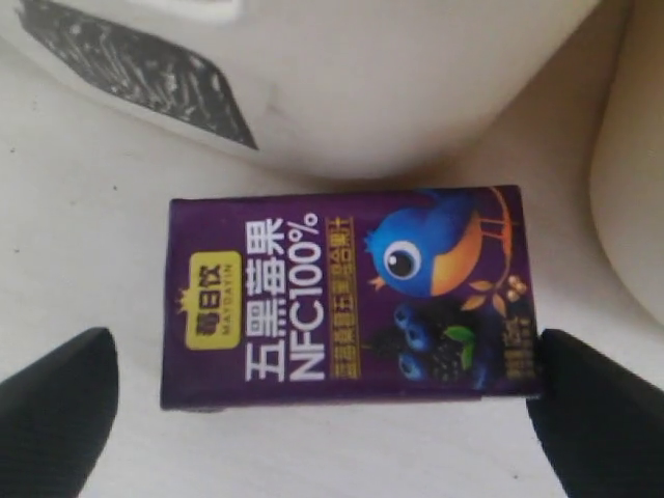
If you measured from the camera, how much farther would the spot at (591, 229) be than the spot at (184, 250)? Reply in plain English. Depth-wise, the spot at (591, 229) exceeds the spot at (184, 250) by 3.0 cm.
From the viewpoint of this shot, is the dark purple carton @ (341, 300) under 16 cm away? Yep.
Check the photo: how much farther is the spot at (404, 159) than the spot at (71, 440)? Reply in plain English. The spot at (404, 159) is more remote from the camera than the spot at (71, 440) by 2.7 cm.
Can you tell how far the spot at (251, 444) is from the camera? Reply in plain English. The spot at (251, 444) sits 14.3 cm from the camera.
Say whether the spot at (201, 434) is located less than 30 cm from the camera that shot this. Yep.
distance from camera to the spot at (529, 98)? Reply in plain English. The picture puts the spot at (529, 98) at a depth of 16.2 cm.
Q: distance between the spot at (201, 434) and the dark purple carton @ (341, 300)? Reply in plain English. Measured in 3D, the distance from the spot at (201, 434) to the dark purple carton @ (341, 300) is 6.3 cm.
